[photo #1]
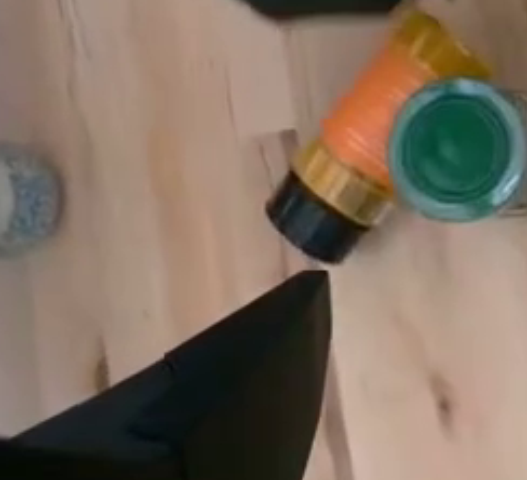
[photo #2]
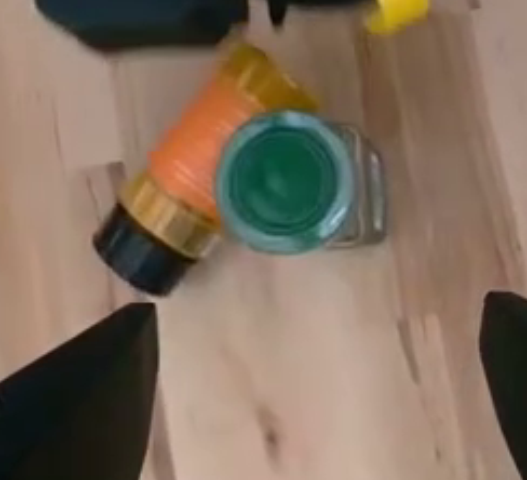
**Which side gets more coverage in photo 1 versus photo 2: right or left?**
left

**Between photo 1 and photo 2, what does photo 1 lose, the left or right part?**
right

